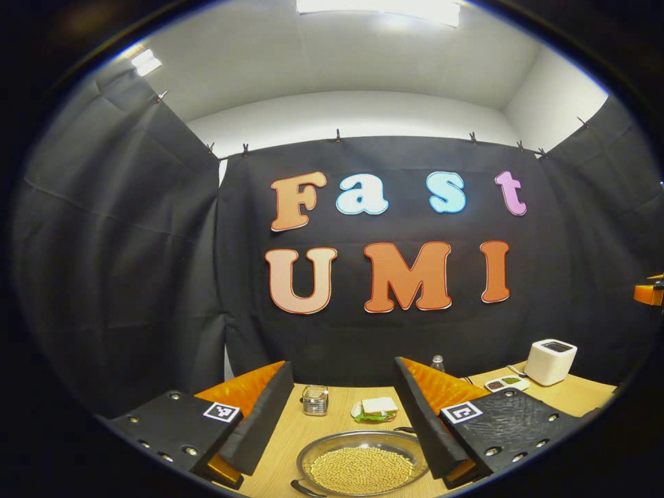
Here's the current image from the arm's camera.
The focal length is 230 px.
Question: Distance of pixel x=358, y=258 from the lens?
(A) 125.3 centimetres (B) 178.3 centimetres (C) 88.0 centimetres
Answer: (C) 88.0 centimetres

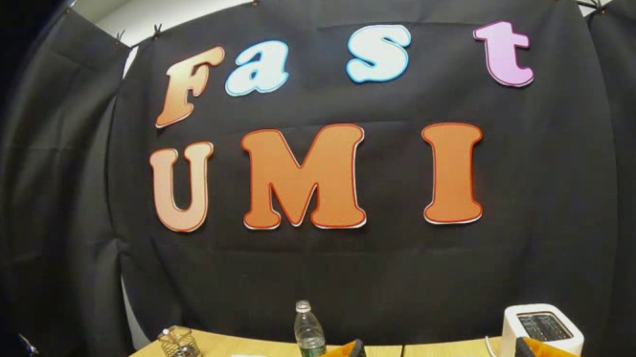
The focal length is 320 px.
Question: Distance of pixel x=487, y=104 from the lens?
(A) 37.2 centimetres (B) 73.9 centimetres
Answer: (B) 73.9 centimetres

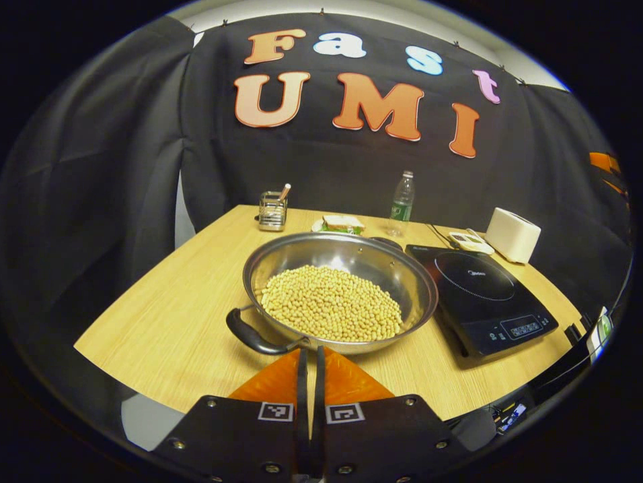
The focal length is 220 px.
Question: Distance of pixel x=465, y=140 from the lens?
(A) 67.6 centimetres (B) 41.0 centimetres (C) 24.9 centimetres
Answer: (A) 67.6 centimetres

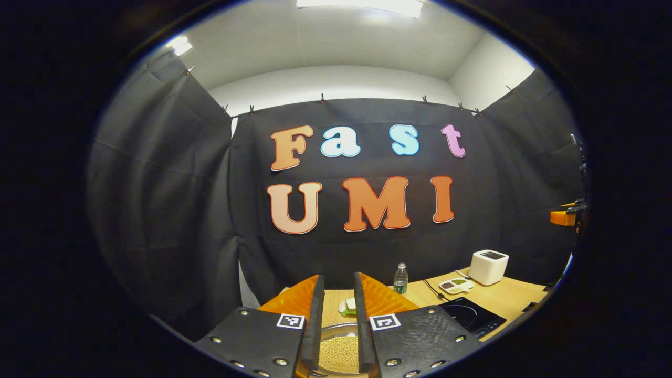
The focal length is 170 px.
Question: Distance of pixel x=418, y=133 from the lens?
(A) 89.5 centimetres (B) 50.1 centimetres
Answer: (A) 89.5 centimetres

